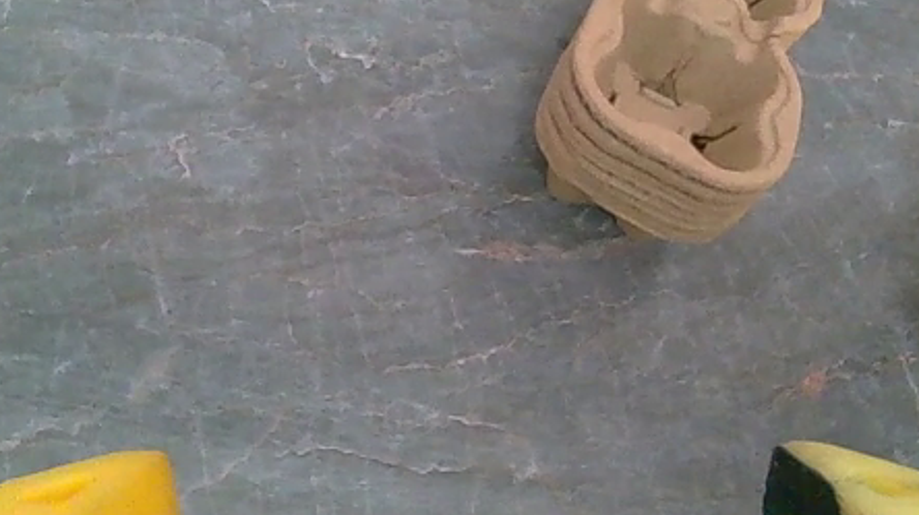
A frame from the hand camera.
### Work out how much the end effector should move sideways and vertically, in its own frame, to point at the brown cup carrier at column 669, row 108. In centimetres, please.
right 9.9, then down 6.7

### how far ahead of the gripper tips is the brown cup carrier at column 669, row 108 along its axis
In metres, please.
0.311

